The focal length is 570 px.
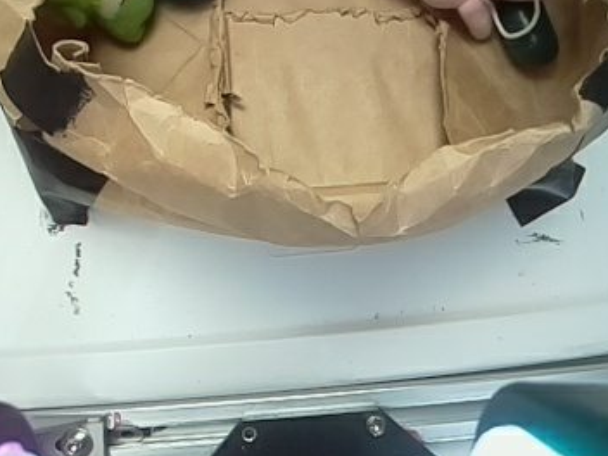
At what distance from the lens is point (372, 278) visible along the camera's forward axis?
0.29 metres

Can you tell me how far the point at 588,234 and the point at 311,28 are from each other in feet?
0.58

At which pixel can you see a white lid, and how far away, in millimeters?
[322, 315], 288 millimeters

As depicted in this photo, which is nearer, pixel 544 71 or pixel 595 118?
pixel 595 118

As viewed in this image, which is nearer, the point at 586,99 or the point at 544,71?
the point at 586,99

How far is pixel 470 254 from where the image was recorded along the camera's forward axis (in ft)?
0.97

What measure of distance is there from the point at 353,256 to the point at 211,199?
0.13 meters

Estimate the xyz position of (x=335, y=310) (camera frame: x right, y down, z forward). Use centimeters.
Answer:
(1.6, 4.1, 28.9)

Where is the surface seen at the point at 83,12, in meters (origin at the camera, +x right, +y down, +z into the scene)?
(-0.105, -0.104, 0.264)

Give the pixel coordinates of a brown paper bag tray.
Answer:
(287, 185)

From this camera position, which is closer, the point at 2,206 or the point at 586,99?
the point at 586,99

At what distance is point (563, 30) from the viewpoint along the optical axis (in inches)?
11.23

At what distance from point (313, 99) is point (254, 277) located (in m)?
0.10

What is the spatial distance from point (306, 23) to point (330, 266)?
12.7cm

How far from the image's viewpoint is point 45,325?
0.912 ft

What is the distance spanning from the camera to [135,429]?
0.909 feet

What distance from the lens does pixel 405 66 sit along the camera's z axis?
0.979 ft

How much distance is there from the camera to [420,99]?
29.7 centimetres

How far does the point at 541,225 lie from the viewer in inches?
11.84
